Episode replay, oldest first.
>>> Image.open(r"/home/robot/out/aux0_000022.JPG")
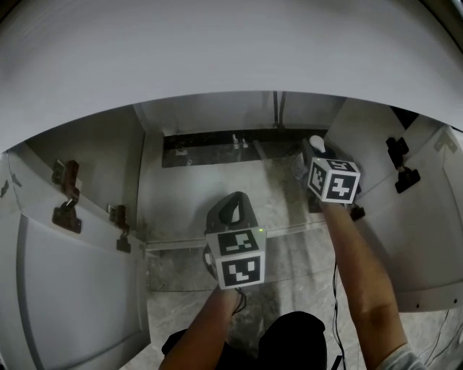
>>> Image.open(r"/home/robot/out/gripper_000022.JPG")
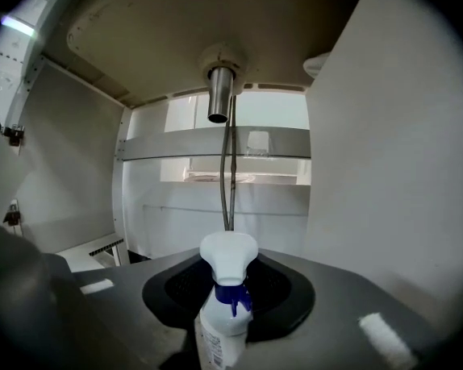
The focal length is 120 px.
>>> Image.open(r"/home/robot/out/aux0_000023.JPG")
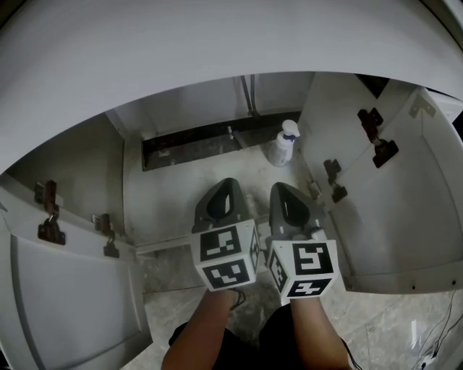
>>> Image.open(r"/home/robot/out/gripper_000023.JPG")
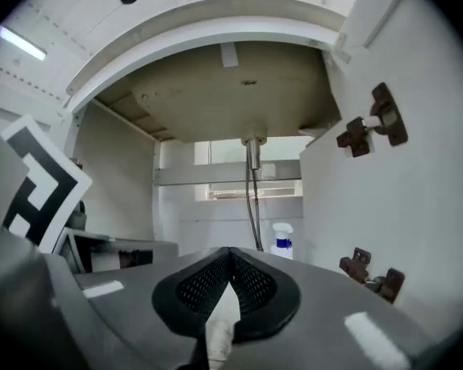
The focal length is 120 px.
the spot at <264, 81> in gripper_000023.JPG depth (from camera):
17.5 cm.
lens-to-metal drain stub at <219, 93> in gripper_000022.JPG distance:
15.1 cm.
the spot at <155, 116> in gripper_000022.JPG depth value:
39.2 cm.
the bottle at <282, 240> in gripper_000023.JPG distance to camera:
21.3 cm.
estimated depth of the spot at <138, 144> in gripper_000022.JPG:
37.0 cm.
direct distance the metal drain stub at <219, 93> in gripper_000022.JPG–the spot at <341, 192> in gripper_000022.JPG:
19.0 cm.
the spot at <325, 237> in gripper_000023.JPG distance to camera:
19.4 cm.
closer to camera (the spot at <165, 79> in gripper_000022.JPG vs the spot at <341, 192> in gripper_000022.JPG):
The spot at <341, 192> in gripper_000022.JPG.
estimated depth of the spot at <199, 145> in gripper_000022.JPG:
33.3 cm.
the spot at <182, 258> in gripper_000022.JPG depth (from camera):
7.8 cm.
